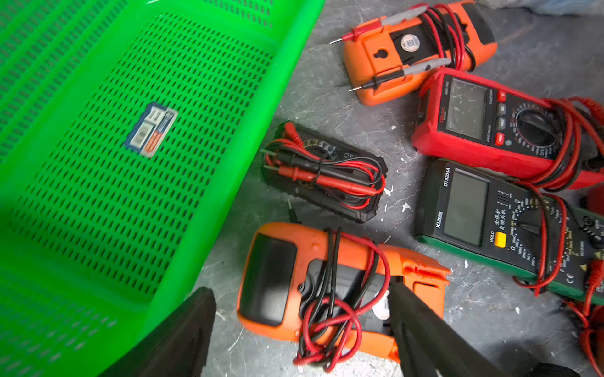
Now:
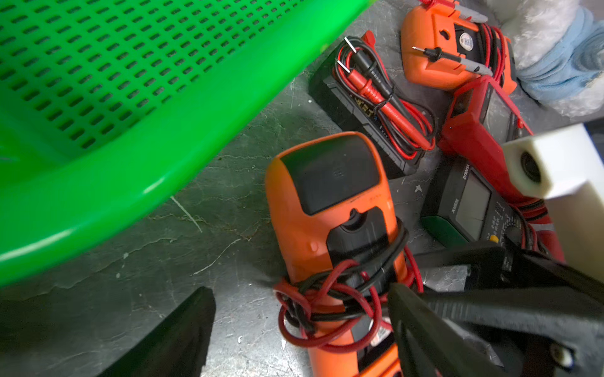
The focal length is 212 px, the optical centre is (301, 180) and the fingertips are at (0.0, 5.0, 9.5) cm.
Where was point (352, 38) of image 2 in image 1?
[269, 145]
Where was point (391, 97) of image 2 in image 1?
[320, 170]
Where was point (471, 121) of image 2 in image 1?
[429, 132]
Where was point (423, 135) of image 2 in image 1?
[366, 184]
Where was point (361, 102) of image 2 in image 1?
[301, 181]
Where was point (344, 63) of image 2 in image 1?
[272, 164]
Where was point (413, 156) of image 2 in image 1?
[366, 204]
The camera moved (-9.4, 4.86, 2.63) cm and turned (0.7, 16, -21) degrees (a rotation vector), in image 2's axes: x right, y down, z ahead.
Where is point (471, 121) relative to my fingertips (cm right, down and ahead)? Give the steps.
Same point in image 1: (429, 132)
Lens distortion: small
Without the rotation = (429, 132) rotated by (-0.7, -16, 21) degrees = (366, 173)
Parallax in x = 366 - 471 = -105 px
Pixels from centre = 366 - 301 = 65 px
Depth = (focal length * move right - pixels from centre * move ahead) / parallax = (212 * (-9.4) - 65 * 2.63) / (-105) = (-1992.8 - 170.95) / (-105) = -2163.75 / (-105) = 20.6 cm
Right of the camera ~ 16.5 cm
Down from the camera ~ -5.3 cm
From the fingertips = (right, down, depth) - fingertips = (16.5, -5.3, 20.6) - (0.0, 5.0, 9.5) = (16.5, -10.3, 11.1) cm
Is that point where the fingertips would close? no
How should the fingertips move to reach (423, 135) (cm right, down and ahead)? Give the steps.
Same point in image 1: (366, 184)
Lens distortion: small
Without the rotation = (366, 184) rotated by (-0.7, -16, 21) degrees = (300, 198)
Parallax in x = 300 - 423 = -123 px
Pixels from centre = 300 - 301 = -1 px
Depth = (focal length * move right - pixels from centre * move ahead) / parallax = (212 * (-9.4) - (-1) * 2.63) / (-123) = (-1992.8 - (-2.63)) / (-123) = -1990.17 / (-123) = 16.2 cm
Right of the camera ~ 9.4 cm
Down from the camera ~ -3.2 cm
From the fingertips = (right, down, depth) - fingertips = (9.4, -3.2, 16.2) - (0.0, 5.0, 9.5) = (9.4, -8.2, 6.7) cm
Is that point where the fingertips would close? no
